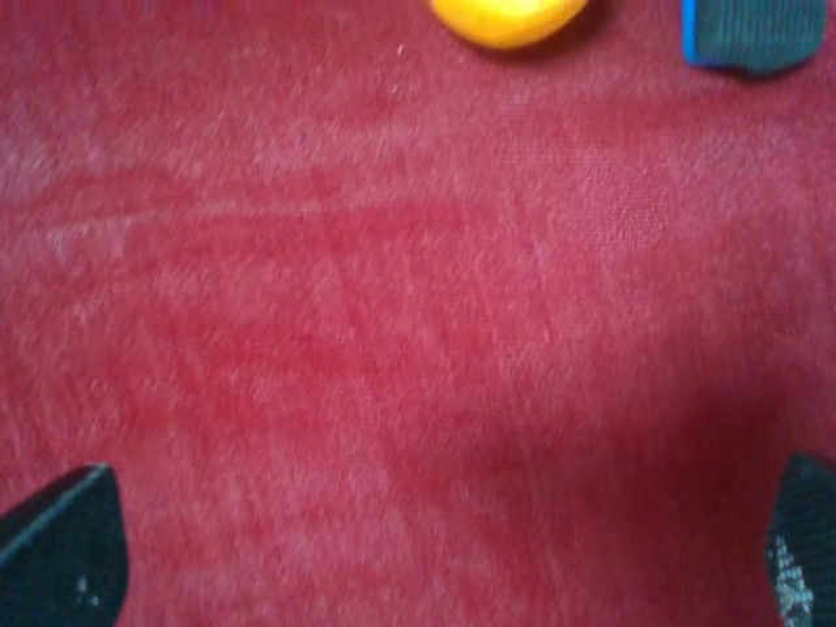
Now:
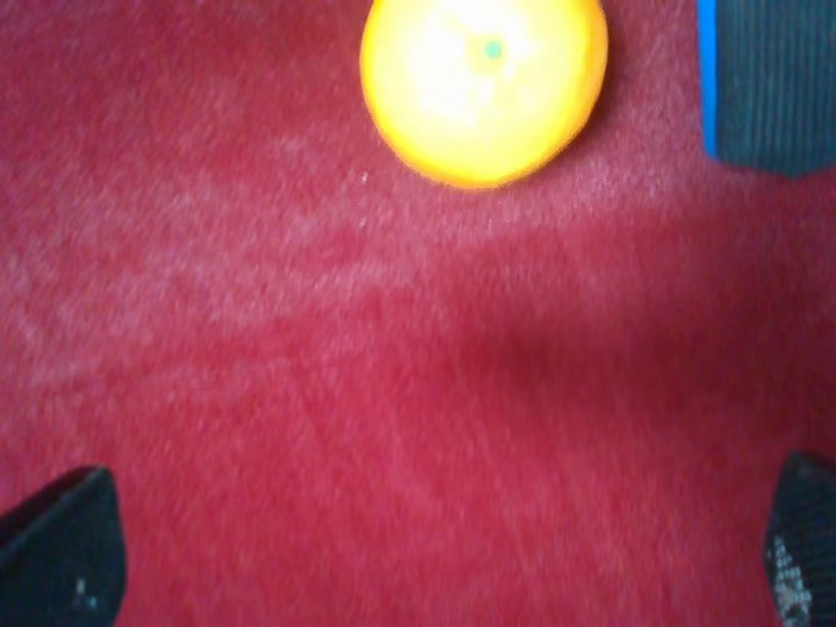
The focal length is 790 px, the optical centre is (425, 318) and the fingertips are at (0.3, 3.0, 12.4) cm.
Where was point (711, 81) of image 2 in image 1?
out of view
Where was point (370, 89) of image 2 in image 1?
out of view
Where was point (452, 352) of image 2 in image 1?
[463, 210]
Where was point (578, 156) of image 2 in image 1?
[579, 51]
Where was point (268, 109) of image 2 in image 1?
out of view
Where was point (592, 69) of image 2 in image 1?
out of view
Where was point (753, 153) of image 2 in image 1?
[724, 46]
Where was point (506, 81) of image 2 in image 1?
out of view
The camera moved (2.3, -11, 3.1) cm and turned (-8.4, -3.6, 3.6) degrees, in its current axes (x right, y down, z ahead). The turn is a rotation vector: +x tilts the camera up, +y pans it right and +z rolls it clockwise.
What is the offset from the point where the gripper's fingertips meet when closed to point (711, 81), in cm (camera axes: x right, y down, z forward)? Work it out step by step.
Match in image 1: out of view, so can't triangulate
Depth ≈ 27.4 cm
Right of the camera ≈ 9.8 cm
Down from the camera ≈ -8.1 cm
From the fingertips = (right, down, depth) − fingertips = (9.8, -8.1, 27.4) − (0.3, 3.0, 12.4) = (9.5, -11.1, 15.0) cm
Between the fingers? no
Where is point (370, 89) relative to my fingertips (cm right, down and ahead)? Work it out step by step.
Match in image 1: out of view, so can't triangulate
Depth ≈ 23.1 cm
Right of the camera = (x − centre x) × depth ÷ focal length = (370 − 425) × 23.1 ÷ 790 = -1.6 cm
Down from the camera = (y − centre y) × depth ÷ focal length = (89 − 318) × 23.1 ÷ 790 = -6.7 cm
From the fingertips = (right, down, depth) − fingertips = (-1.6, -6.7, 23.1) − (0.3, 3.0, 12.4) = (-1.9, -9.7, 10.7) cm
Between the fingers? no
